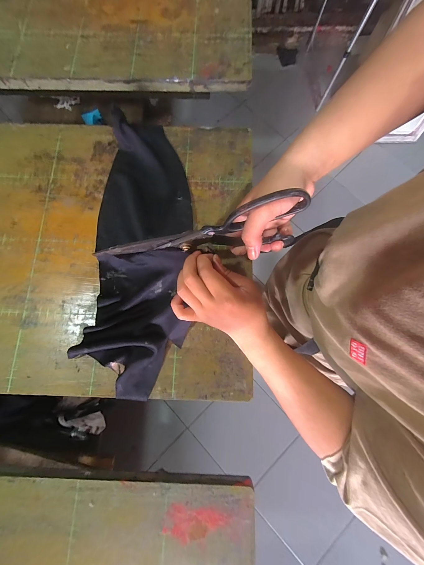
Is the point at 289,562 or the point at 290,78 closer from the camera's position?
the point at 289,562

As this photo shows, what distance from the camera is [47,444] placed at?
0.74 meters

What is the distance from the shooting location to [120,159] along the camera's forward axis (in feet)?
1.10

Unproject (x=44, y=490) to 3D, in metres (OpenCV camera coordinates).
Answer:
(-0.192, 0.238, 0.250)

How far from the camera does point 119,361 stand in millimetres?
275

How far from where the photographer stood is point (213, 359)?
0.915 feet

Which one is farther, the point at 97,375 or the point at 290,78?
the point at 290,78

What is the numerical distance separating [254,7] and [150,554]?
2.57 m

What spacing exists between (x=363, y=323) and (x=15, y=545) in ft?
1.44

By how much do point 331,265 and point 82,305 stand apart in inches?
12.74

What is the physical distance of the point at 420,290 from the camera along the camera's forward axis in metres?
0.15

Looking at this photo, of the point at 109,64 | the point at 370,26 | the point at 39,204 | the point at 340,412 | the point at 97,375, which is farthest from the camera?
the point at 370,26

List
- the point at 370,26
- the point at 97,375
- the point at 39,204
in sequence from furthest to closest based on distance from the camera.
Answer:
the point at 370,26
the point at 39,204
the point at 97,375

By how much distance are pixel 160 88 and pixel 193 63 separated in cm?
6.7

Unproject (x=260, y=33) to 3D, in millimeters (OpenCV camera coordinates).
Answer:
(331, -1717, 1508)

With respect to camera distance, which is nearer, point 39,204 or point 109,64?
point 39,204

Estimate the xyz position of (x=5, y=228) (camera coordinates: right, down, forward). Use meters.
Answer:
(-0.300, -0.079, 0.317)

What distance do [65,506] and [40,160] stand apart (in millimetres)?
464

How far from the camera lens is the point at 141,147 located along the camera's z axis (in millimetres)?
328

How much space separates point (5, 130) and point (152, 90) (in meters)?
0.25

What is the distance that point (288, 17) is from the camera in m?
1.51

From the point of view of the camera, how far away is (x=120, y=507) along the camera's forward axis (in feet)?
0.81

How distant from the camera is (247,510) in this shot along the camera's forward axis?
0.811 feet
